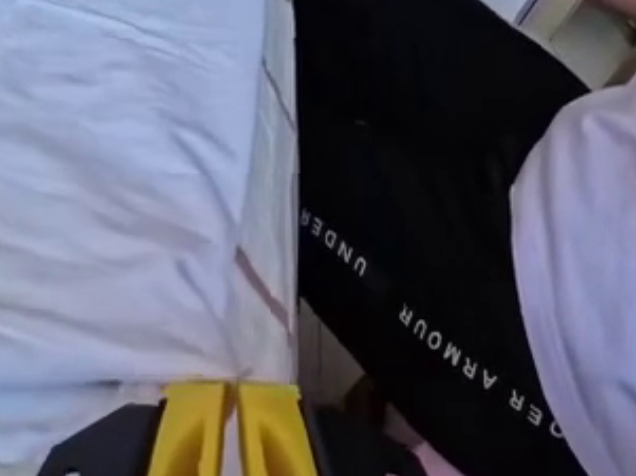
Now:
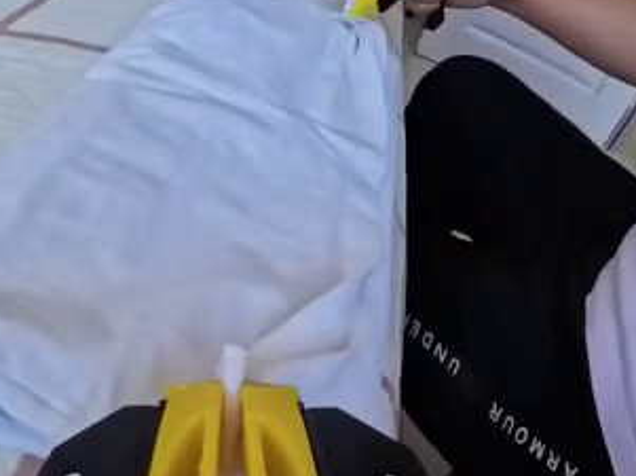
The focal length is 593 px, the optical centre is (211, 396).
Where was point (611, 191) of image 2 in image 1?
[534, 76]
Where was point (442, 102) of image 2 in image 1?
out of view
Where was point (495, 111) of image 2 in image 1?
out of view
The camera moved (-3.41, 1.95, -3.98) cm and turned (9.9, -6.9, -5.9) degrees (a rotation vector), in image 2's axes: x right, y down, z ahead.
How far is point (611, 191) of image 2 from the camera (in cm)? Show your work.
Same point in image 1: (534, 76)
Lens distortion: too large to triangulate
Estimated depth ≈ 55.8 cm
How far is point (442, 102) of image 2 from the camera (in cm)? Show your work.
Same point in image 1: out of view, so can't triangulate
Estimated depth ≈ 66.8 cm
